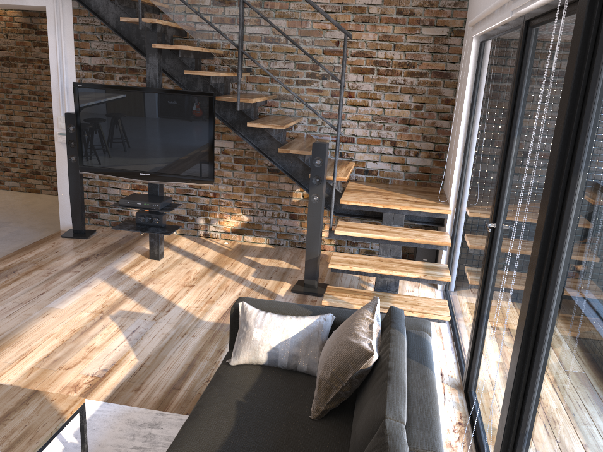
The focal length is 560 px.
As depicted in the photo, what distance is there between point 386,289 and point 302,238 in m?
1.59

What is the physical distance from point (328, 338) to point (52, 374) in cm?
167

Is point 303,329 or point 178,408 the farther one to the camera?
point 178,408

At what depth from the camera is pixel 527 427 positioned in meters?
2.03

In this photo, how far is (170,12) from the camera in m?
4.29

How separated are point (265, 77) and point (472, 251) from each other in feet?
6.62

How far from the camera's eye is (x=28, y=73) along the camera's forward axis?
296 inches

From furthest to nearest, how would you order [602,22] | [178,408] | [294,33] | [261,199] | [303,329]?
[261,199], [294,33], [178,408], [303,329], [602,22]

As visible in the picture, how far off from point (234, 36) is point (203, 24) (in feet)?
0.84

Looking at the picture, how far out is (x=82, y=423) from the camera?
2.36 meters

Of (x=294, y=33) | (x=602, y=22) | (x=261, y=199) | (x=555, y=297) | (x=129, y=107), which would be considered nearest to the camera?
(x=602, y=22)

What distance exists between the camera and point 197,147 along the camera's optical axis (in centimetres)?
455

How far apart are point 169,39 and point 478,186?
2930mm

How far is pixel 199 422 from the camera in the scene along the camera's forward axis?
7.26 feet

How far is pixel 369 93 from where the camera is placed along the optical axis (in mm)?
5139

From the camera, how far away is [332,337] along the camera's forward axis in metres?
2.47

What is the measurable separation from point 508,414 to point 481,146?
2.05 meters

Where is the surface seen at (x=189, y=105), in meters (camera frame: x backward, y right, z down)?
(-4.46, -0.89, -0.96)

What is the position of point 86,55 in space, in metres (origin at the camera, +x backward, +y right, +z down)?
(-5.49, -2.10, -1.67)

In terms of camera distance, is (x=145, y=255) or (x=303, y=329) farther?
(x=145, y=255)

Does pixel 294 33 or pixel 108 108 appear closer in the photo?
pixel 294 33

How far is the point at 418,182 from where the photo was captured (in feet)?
17.3

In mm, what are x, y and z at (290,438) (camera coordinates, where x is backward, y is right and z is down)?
(-2145, -44, 820)
